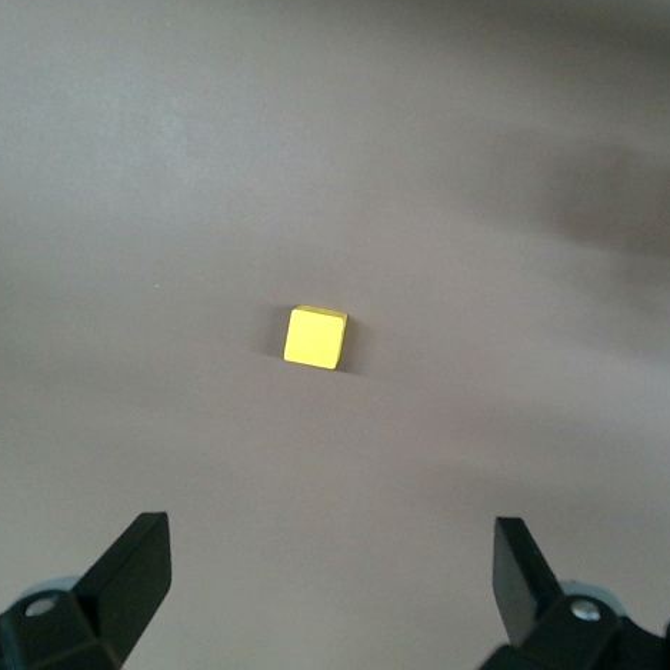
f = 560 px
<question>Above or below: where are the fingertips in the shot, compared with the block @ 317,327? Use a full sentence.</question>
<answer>The fingertips appear below the block @ 317,327 in the shot.</answer>
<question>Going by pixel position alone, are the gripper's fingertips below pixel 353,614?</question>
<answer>No.</answer>
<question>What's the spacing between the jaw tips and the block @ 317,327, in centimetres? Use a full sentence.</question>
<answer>Distance from the claw tips to the block @ 317,327 is estimated at 36.0 cm.</answer>
